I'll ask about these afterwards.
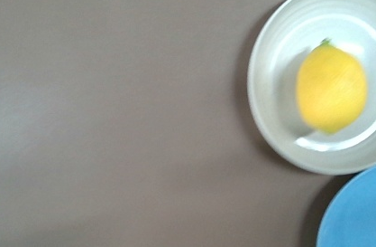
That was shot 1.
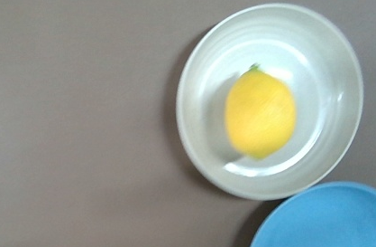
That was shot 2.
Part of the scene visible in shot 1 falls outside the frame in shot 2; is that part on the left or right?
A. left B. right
A
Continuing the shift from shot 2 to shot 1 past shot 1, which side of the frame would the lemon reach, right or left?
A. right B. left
A
